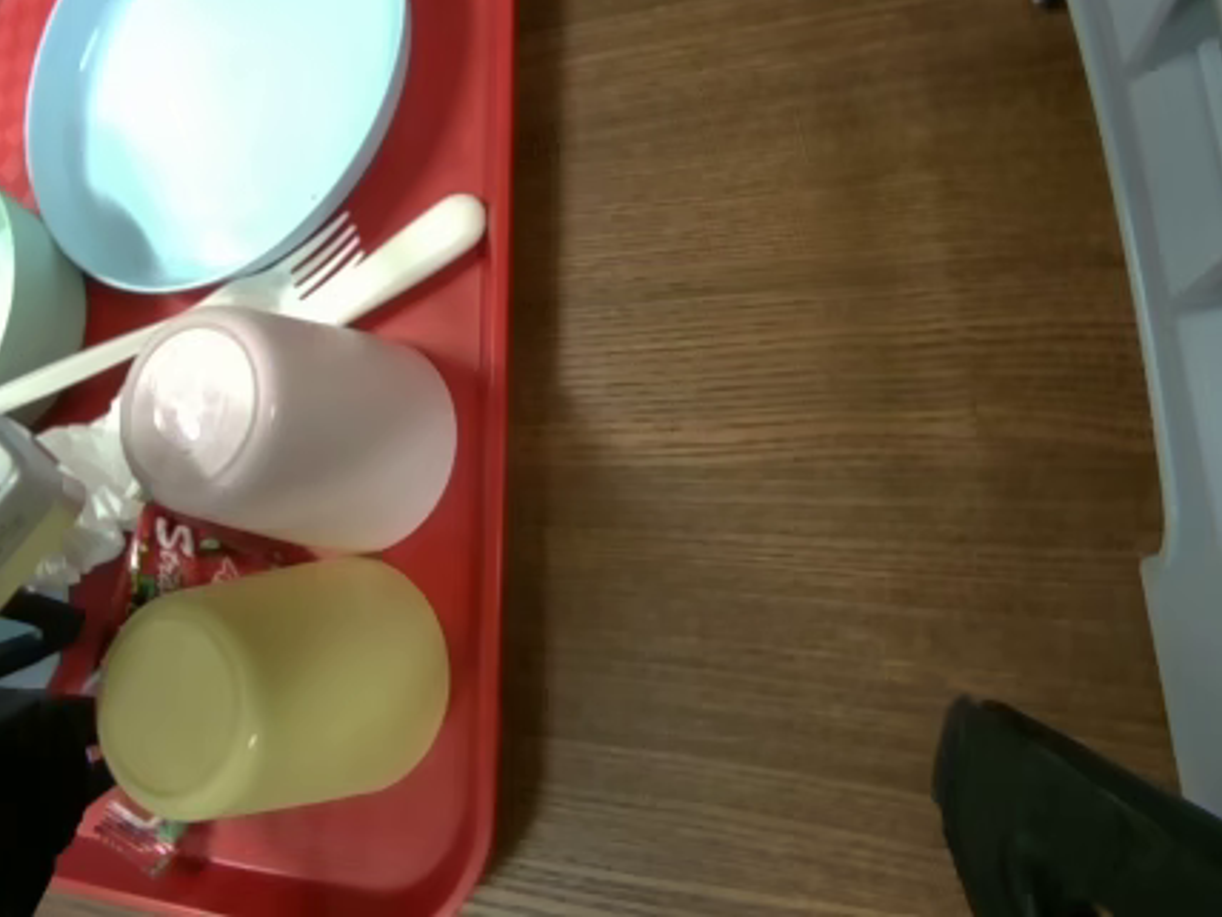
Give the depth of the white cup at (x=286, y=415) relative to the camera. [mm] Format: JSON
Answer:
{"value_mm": 237}
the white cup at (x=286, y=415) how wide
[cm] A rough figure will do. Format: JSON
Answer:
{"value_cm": 6}
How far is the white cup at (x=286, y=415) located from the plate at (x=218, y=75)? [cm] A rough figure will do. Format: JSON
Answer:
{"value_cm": 20}
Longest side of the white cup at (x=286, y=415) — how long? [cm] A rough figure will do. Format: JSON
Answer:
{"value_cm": 10}
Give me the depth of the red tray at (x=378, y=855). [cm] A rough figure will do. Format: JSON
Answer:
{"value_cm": 29}
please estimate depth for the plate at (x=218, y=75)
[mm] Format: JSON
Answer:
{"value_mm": 375}
